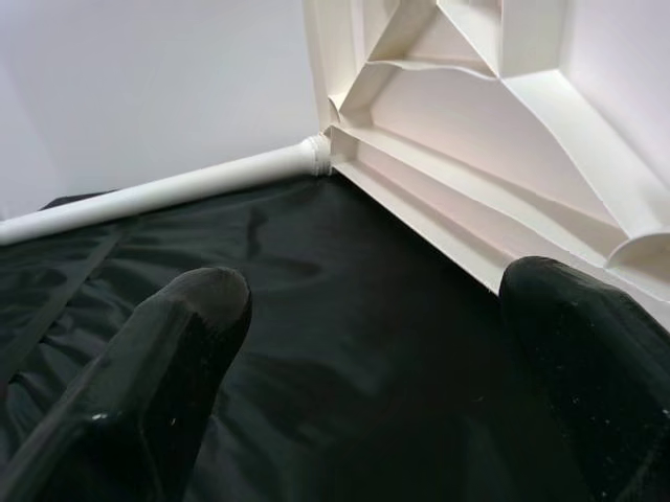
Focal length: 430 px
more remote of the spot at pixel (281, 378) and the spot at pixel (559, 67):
the spot at pixel (281, 378)
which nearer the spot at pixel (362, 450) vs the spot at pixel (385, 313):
the spot at pixel (362, 450)
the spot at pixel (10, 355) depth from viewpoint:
11.4 inches
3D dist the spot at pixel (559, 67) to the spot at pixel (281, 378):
8.6 inches
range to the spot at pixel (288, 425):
8.4 inches
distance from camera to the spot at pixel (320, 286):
12.5 inches
